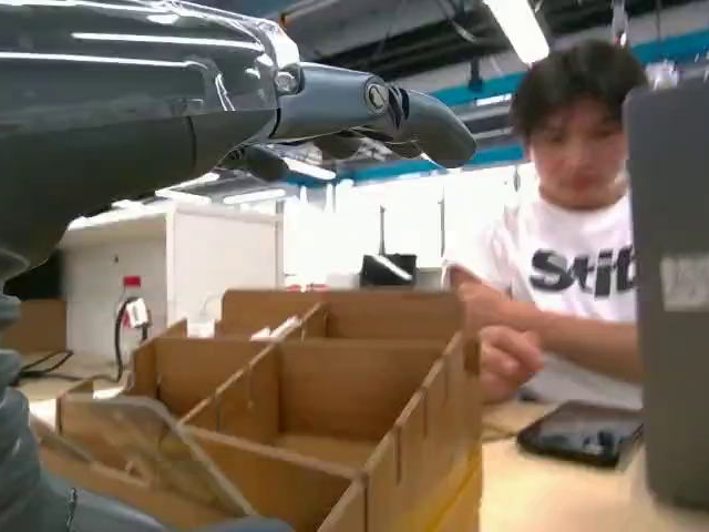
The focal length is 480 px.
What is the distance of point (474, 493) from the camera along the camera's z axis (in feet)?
0.79

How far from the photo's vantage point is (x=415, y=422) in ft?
0.62

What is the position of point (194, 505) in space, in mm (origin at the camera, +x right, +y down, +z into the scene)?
(-57, 85, 166)

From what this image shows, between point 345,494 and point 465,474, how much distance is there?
102 mm

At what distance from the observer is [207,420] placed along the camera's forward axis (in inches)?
8.80

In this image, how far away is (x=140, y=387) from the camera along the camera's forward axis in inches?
11.61

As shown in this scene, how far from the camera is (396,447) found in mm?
174

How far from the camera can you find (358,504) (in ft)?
0.50

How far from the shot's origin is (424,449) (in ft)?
0.64

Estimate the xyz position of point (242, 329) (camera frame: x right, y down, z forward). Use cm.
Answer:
(-8.1, 4.6, 33.9)

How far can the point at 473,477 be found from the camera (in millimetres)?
239

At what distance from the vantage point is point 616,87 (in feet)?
1.92

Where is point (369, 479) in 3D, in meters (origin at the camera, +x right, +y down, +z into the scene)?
(0.005, 0.072, 0.159)
